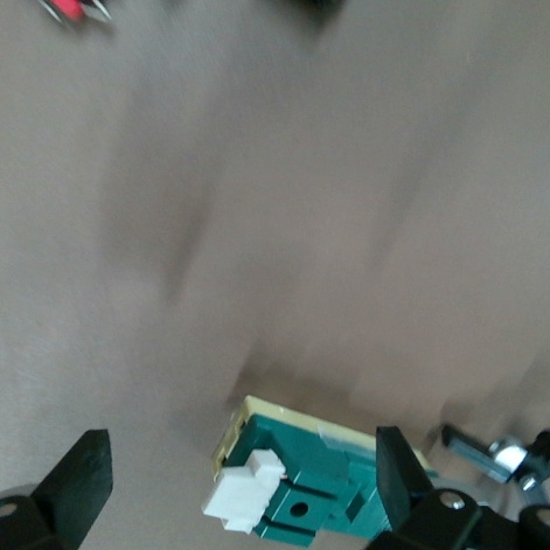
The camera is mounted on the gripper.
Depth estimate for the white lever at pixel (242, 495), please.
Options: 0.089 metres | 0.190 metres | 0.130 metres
0.190 metres
